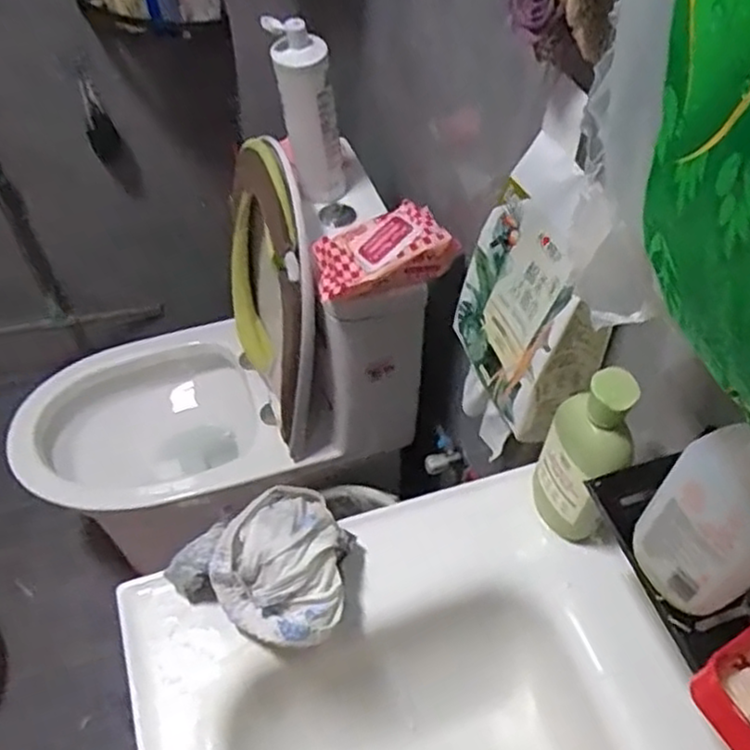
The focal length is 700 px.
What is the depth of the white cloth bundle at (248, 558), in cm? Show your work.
Edge pixels: (180, 594), (322, 495)
Actual span ≈ 15.5 cm
Span in pixels = √((322 − 180)² + (594 − 495)²) = 173 px
Distance = focal length × actual span ÷ span in pixels = 700 × 15.5 ÷ 173 = 62.7 cm
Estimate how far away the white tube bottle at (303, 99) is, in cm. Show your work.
Edge pixels: (289, 17), (330, 203)
Actual span ≈ 26.9 cm
Span in pixels = √((330 − 289)² + (203 − 17)²) = 190 px
Distance = focal length × actual span ÷ span in pixels = 700 × 26.9 ÷ 190 = 99.1 cm
